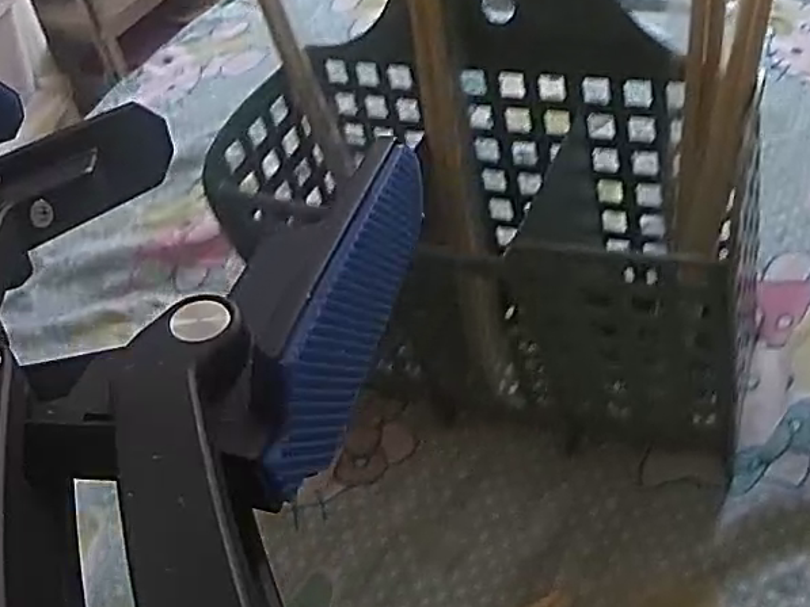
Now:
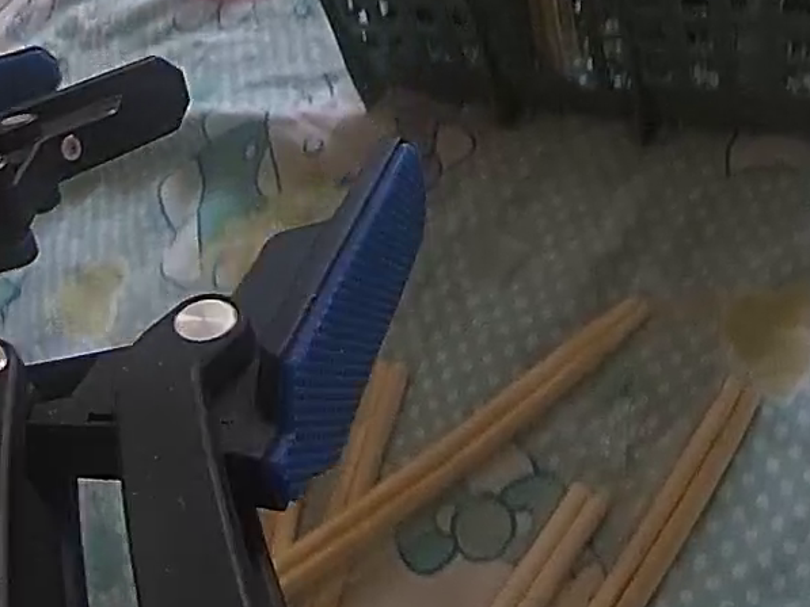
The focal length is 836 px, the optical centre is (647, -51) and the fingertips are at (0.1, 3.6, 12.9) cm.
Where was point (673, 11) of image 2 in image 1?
[591, 343]
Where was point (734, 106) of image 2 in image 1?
[645, 433]
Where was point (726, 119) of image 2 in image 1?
[640, 439]
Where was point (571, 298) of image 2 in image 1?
[505, 590]
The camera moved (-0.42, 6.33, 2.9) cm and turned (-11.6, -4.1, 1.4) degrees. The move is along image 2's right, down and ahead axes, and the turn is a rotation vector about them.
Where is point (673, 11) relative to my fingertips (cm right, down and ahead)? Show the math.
Same point in image 1: (591, 343)
Lens distortion: too large to triangulate
Depth by eye ≈ 23.2 cm
Right of the camera = (x - centre x) * depth / focal length = (673 - 647) * 23.2 / 836 = 0.7 cm
Down from the camera = (y - centre y) * depth / focal length = (11 - (-51)) * 23.2 / 836 = 1.7 cm
Offset = (right, down, depth) - fingertips = (0.7, 1.7, 23.2) - (0.1, 3.6, 12.9) = (0.6, -1.9, 10.3) cm
Between the fingers? no
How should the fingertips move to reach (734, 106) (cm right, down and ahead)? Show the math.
Same point in image 1: (645, 433)
Lens distortion: too large to triangulate
Depth by eye ≈ 25.0 cm
Right of the camera = (x - centre x) * depth / focal length = (734 - 647) * 25.0 / 836 = 2.6 cm
Down from the camera = (y - centre y) * depth / focal length = (106 - (-51)) * 25.0 / 836 = 4.7 cm
Offset = (right, down, depth) - fingertips = (2.6, 4.7, 25.0) - (0.1, 3.6, 12.9) = (2.5, 1.1, 12.1) cm
Between the fingers? no
